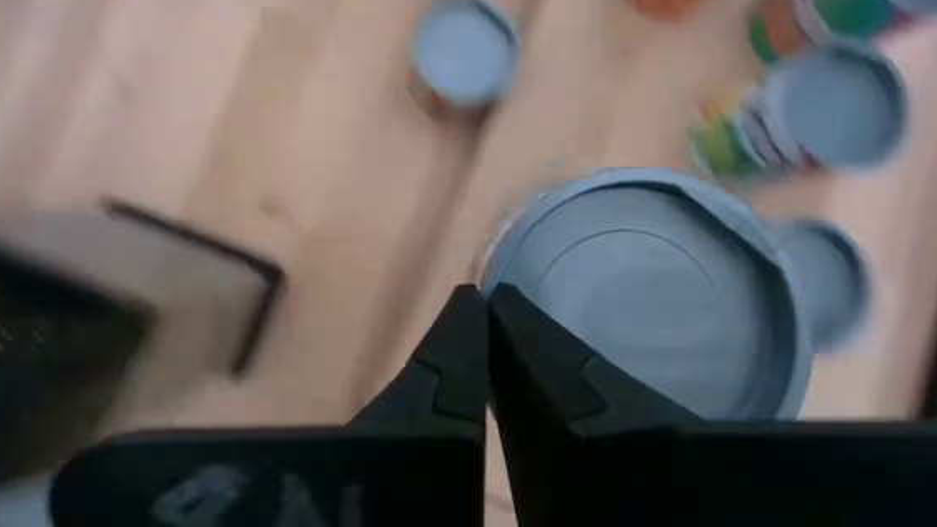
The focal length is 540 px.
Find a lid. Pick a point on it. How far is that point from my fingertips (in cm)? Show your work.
Where the fingertips would meet: at (481, 319), depth ≈ 10.9 cm
Lid: at (637, 252), depth ≈ 11.6 cm
Ahead = object depth - fingertip depth = 11.6 - 10.9 = 0.7 cm
Right of the fingertips ≈ 3.4 cm
Down from the fingertips ≈ -1.3 cm
Straight-line distance = √(ahead² + right² + down²) = √(0.7² + 3.4² + (-1.3)²) = 3.7 cm
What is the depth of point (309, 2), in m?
0.370
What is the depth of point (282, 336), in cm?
35.1
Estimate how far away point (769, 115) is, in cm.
26.8
